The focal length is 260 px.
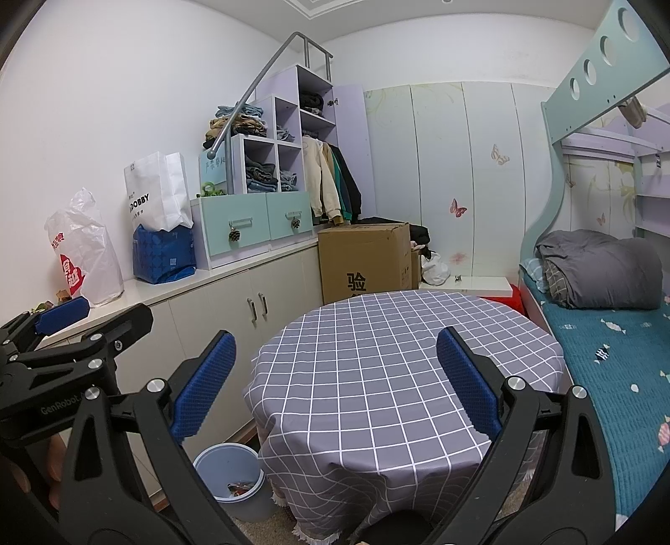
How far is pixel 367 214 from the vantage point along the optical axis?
6.356 feet

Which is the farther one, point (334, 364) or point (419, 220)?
point (419, 220)

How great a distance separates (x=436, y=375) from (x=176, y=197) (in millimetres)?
994

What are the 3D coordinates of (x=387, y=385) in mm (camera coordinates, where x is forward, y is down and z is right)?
(351, 190, 77)

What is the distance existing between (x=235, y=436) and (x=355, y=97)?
2310 mm

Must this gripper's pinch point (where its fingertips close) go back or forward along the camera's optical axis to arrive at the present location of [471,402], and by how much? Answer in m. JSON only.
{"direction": "back", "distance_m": 0.054}

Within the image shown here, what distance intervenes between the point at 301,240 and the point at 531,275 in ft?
4.929

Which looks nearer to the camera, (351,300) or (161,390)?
(161,390)

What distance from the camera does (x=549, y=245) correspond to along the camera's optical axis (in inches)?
48.30

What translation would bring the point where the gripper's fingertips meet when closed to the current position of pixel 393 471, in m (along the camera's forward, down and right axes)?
(0.070, 0.189, 0.060)

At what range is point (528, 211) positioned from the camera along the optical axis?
143.1 cm

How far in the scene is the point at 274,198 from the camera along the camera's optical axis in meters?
1.275

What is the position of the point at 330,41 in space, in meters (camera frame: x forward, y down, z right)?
(1.778, -2.024, -0.054)

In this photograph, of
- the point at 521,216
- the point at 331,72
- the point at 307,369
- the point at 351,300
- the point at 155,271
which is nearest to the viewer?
the point at 307,369

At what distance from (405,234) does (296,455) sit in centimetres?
129.5

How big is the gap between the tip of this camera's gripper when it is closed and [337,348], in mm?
369

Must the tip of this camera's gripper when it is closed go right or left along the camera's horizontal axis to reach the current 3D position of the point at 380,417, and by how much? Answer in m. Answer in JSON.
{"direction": "right", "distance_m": 0.056}

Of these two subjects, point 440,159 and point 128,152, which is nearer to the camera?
point 128,152

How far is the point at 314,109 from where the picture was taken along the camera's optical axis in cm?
171.5

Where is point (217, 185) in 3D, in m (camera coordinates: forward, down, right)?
(1.161, -0.365, -0.597)

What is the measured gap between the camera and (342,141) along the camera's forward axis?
1.877 metres

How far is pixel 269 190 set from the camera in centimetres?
127.1

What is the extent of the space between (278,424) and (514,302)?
1590 mm

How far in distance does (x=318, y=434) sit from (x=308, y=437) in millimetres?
14

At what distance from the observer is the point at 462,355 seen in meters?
0.088

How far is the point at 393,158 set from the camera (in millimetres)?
1817

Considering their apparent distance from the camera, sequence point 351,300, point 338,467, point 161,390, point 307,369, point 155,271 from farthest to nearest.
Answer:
point 155,271, point 351,300, point 307,369, point 338,467, point 161,390
